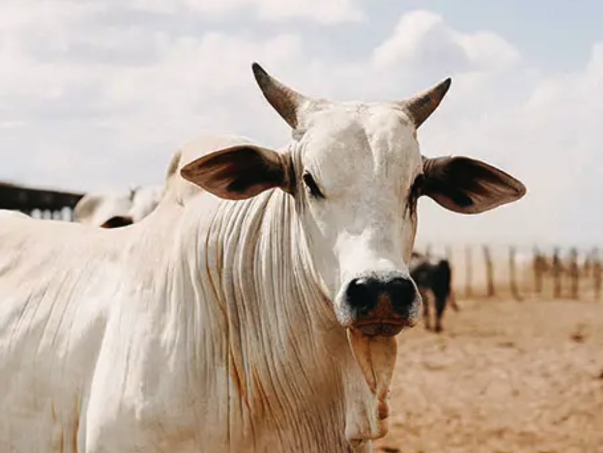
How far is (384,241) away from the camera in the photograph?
112 inches

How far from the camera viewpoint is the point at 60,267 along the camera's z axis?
3.73m

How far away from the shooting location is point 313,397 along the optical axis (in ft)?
10.6

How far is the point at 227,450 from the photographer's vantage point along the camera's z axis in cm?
317

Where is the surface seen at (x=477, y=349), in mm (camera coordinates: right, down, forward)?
(2478, 1721, 14637)

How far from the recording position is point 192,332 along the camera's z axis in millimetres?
3260

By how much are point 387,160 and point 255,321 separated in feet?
2.28

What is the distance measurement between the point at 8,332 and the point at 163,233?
2.18 ft

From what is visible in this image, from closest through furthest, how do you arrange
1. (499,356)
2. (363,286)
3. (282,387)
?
(363,286) → (282,387) → (499,356)

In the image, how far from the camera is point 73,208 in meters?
12.6

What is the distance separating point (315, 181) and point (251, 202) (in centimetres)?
45

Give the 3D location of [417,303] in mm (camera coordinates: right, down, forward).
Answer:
(308, 205, 2769)

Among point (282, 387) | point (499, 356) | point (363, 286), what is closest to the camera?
point (363, 286)

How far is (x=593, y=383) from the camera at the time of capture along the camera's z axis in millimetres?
10863

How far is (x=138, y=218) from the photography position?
24.1 ft

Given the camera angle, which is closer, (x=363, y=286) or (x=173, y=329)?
(x=363, y=286)

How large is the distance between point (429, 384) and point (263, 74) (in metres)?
8.24

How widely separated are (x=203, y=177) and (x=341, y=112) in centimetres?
47

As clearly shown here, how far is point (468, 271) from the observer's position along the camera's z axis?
3271 centimetres

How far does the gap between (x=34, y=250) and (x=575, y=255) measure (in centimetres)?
3158

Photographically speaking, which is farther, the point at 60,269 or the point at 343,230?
the point at 60,269

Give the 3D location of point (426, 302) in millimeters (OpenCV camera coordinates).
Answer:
(2340, 1420, 19481)
